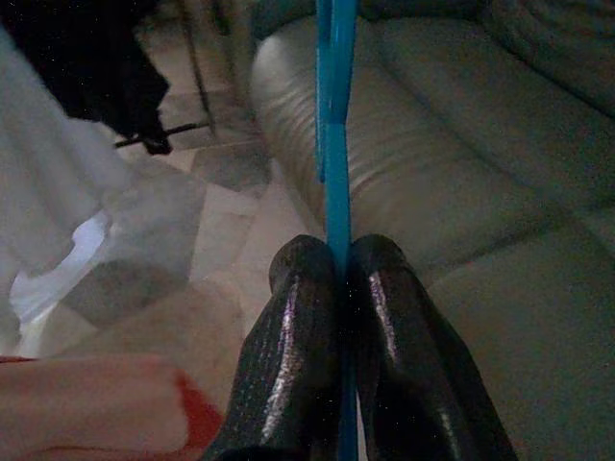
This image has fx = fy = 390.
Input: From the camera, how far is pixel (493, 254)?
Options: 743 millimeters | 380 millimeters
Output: 380 millimeters
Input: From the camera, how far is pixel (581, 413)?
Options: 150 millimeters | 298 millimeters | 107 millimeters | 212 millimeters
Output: 298 millimeters
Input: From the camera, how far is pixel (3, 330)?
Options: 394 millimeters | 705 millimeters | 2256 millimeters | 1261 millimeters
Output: 705 millimeters
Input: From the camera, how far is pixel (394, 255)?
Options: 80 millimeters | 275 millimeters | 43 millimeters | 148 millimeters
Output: 80 millimeters
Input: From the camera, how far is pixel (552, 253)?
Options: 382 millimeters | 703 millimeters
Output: 382 millimeters
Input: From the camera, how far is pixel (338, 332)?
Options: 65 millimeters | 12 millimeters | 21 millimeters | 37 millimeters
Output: 65 millimeters
